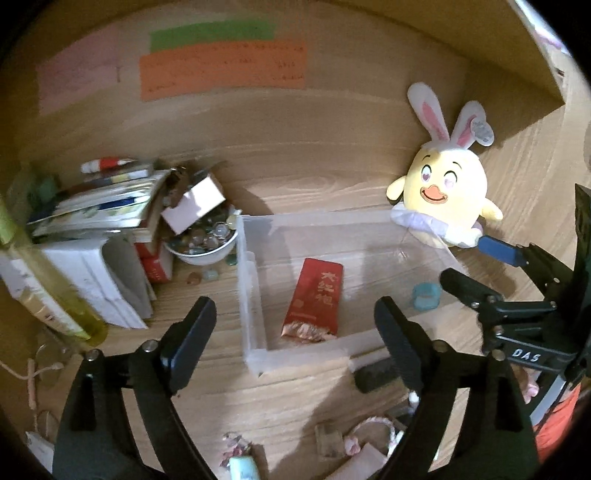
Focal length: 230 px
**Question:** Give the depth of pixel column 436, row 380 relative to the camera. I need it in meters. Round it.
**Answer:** The depth is 0.05 meters.

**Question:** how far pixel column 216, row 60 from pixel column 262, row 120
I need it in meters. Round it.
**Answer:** My estimate is 0.10 meters.

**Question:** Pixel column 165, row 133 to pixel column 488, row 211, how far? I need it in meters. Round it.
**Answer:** I get 0.47 meters.

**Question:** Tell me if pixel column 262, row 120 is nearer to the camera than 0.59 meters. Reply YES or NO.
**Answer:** YES

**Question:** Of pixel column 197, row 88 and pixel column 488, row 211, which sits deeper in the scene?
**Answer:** The more distant is pixel column 488, row 211.

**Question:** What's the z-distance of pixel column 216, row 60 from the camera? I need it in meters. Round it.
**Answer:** 0.19 meters.

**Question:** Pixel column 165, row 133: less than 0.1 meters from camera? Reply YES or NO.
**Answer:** NO

